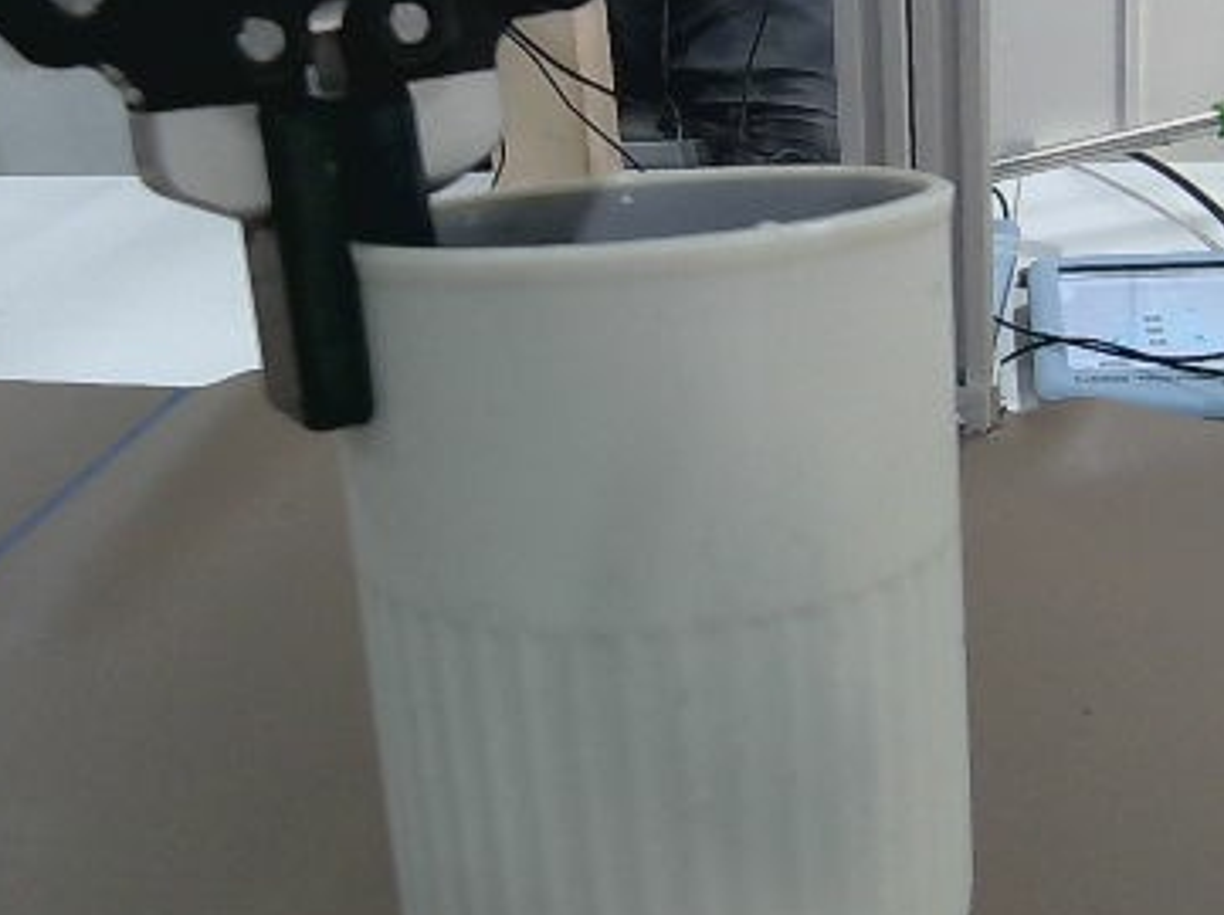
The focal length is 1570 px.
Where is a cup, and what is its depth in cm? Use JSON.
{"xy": [656, 459], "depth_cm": 18.0}
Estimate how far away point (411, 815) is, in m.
0.207
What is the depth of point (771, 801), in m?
0.189
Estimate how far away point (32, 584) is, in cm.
67.3
